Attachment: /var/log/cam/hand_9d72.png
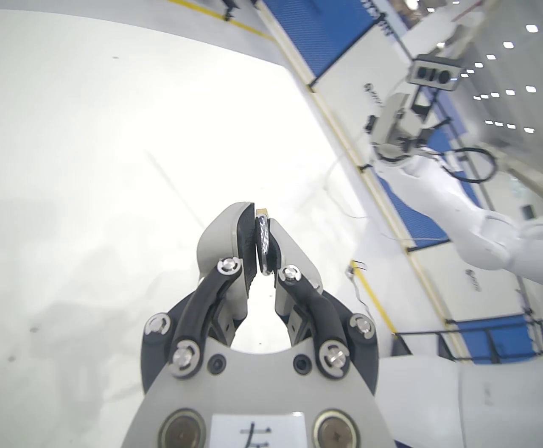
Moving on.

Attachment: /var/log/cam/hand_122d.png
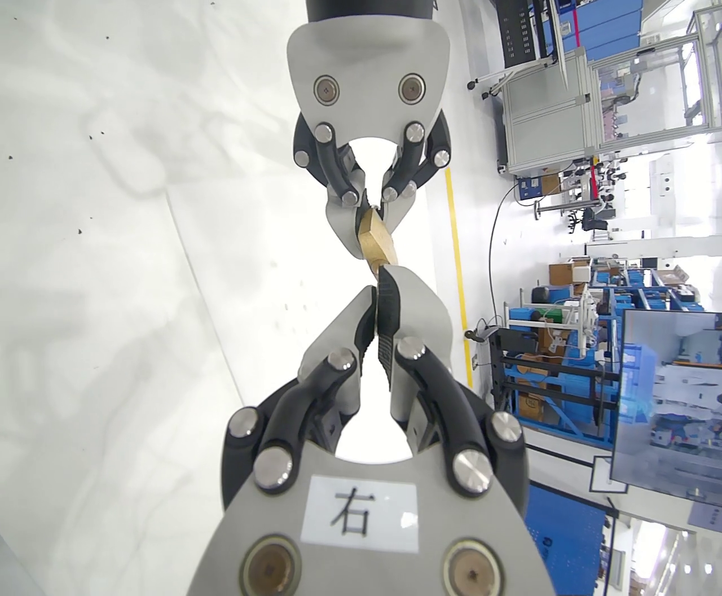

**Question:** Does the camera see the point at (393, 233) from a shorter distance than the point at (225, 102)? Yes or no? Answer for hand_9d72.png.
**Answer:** No.

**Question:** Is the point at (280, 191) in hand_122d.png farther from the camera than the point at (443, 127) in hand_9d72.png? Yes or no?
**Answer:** No.

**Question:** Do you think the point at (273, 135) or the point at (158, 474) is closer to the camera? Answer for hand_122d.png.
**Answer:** The point at (158, 474).

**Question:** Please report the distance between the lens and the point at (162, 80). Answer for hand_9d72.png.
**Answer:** 0.29 m.

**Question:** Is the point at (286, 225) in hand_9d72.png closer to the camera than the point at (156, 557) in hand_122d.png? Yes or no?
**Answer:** No.

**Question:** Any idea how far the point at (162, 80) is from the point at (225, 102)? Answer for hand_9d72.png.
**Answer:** 0.12 m.

